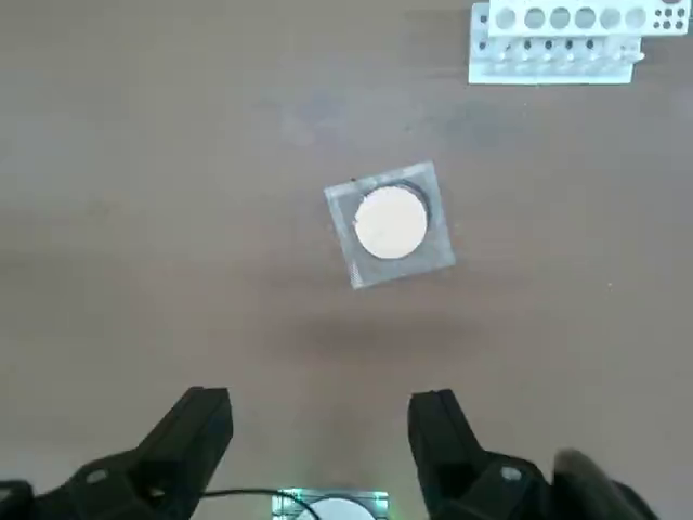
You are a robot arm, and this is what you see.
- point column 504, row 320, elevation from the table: 0.0 inches
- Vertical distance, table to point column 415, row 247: 4.9 inches
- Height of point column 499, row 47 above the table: 0.7 inches
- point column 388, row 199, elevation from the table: 5.0 inches
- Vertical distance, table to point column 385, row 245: 5.0 inches
